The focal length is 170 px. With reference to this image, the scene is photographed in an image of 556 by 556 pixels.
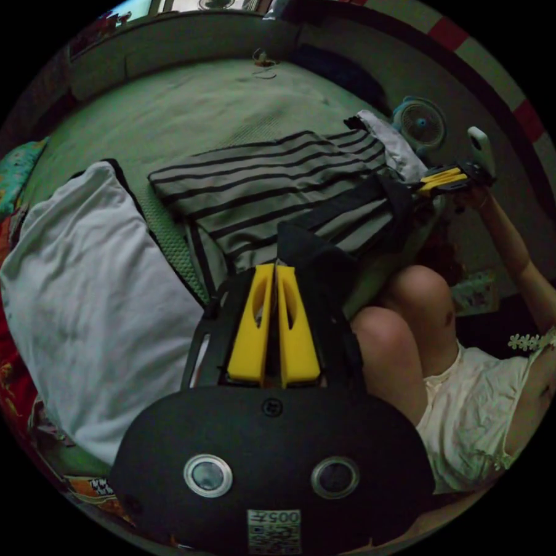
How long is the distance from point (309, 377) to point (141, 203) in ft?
1.12

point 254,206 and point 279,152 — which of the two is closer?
point 254,206

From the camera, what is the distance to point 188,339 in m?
0.19

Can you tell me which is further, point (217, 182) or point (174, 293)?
point (217, 182)

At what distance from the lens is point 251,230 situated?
24.8cm

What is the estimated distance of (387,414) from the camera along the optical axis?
4.3cm

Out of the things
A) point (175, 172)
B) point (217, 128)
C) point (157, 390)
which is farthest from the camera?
point (217, 128)

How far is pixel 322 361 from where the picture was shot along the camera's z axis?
0.07m

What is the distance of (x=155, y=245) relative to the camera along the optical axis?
186 mm

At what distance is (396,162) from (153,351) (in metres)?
0.70

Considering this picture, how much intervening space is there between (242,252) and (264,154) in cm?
23.7

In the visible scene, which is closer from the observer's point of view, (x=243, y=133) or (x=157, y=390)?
(x=157, y=390)

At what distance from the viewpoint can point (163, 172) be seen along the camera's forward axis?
217mm

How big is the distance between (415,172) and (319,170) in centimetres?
35.9

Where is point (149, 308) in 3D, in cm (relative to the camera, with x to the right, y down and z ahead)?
(-14.5, 3.4, 16.0)

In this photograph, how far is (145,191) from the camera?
0.755 ft

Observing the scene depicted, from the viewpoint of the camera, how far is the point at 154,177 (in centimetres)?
20.9

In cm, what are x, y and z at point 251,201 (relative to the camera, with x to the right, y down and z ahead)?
(-4.2, -12.2, 25.9)

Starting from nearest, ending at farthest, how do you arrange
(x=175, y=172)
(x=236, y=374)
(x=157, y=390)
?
(x=236, y=374), (x=157, y=390), (x=175, y=172)

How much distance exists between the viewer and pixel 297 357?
0.07 meters

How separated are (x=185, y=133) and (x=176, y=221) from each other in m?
0.25

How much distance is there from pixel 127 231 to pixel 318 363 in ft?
0.81

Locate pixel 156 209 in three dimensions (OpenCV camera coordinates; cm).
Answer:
(-20.5, -11.5, 23.4)
